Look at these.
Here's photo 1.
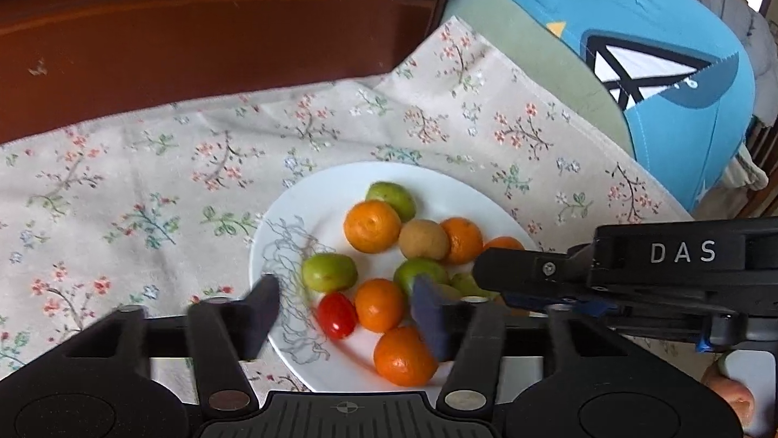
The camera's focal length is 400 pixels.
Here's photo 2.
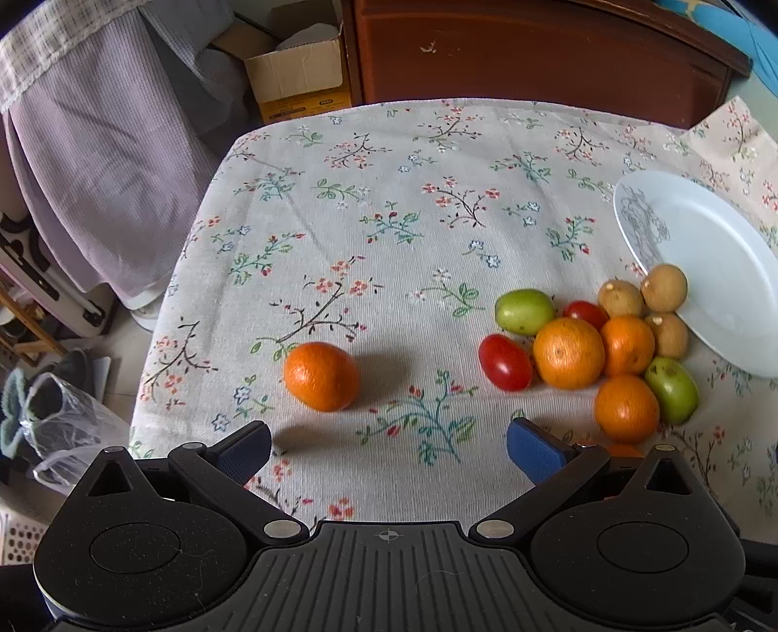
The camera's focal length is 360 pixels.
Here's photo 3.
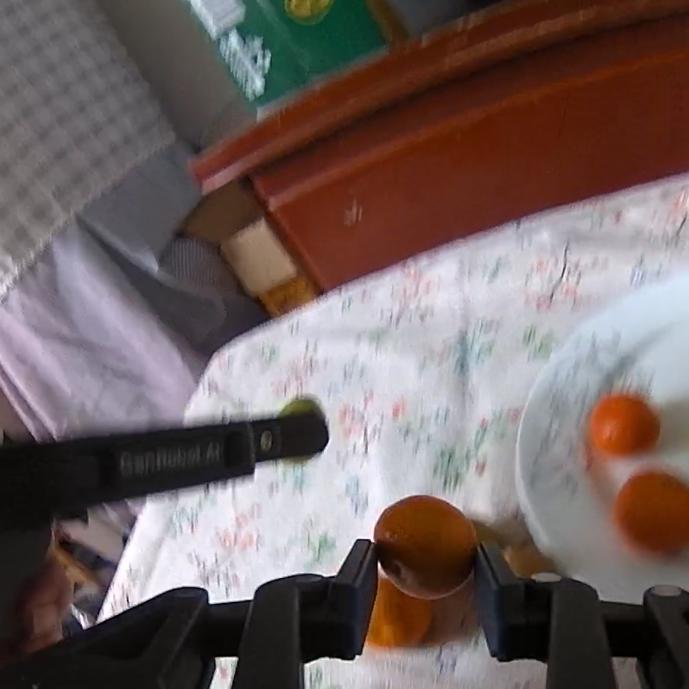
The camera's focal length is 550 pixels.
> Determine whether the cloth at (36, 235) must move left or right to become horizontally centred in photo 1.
right
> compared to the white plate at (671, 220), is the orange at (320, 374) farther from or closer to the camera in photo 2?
closer
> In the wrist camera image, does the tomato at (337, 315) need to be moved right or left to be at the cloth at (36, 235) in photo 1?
left
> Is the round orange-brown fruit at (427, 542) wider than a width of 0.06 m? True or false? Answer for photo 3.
False.
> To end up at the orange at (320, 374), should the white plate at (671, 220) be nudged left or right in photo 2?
left
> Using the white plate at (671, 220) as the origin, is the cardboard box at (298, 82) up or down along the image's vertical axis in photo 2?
up
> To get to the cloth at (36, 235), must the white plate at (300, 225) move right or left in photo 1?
left
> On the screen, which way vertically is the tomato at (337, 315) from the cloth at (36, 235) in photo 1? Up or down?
down
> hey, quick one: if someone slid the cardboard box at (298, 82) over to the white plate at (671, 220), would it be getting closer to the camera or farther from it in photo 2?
closer
